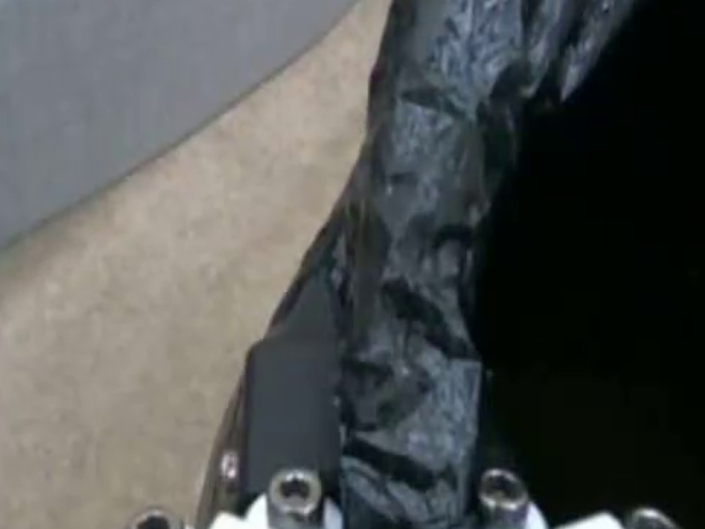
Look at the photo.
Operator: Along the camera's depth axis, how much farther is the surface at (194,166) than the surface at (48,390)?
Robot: 154 mm
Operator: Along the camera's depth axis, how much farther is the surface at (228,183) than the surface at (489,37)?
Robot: 536 mm
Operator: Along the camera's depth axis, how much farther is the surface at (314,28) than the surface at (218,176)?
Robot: 116 mm
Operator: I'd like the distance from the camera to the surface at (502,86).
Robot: 122 mm
